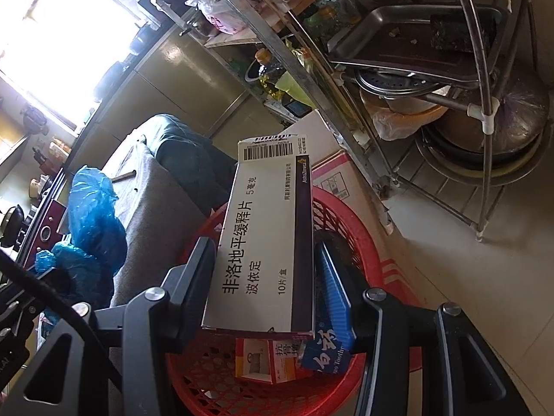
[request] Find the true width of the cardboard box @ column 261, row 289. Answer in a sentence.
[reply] The real-world width of the cardboard box @ column 261, row 289 is close to 4.4 centimeters.
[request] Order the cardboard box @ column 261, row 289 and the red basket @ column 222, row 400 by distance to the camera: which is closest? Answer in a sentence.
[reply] Measured from the camera, the closer of the cardboard box @ column 261, row 289 and the red basket @ column 222, row 400 is the cardboard box.
